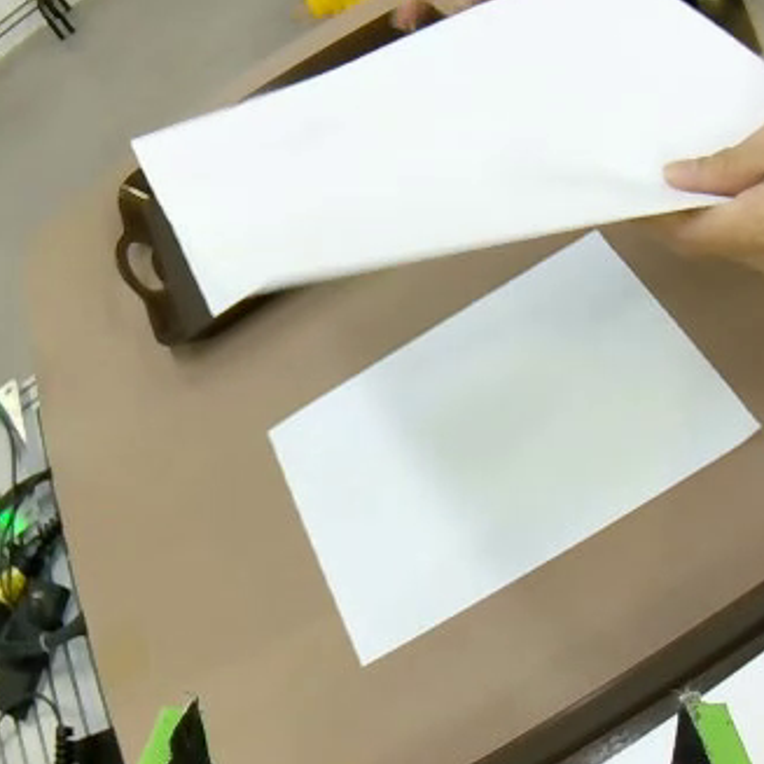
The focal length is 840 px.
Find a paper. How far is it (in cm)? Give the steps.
Position in the image: (557, 403)
Opposite edges: (315, 549), (680, 331)
Span in the image = √((680 - 315)² + (549 - 331)²) = 425 px
Actual span ≈ 29.4 cm
Distance from the camera = focal length · actual span / span in the image = 840 · 29.4 / 425 = 58.1 cm
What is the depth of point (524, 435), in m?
0.562
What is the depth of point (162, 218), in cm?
80.6
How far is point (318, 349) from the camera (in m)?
0.660
